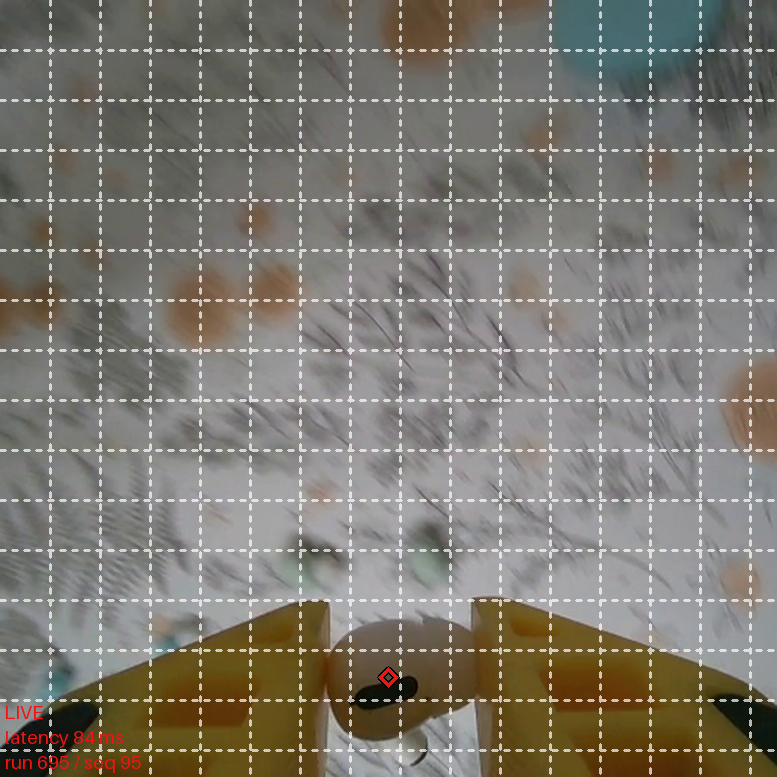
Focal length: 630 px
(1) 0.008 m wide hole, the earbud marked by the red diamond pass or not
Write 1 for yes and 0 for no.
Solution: 0
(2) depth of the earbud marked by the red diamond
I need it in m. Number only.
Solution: 0.081
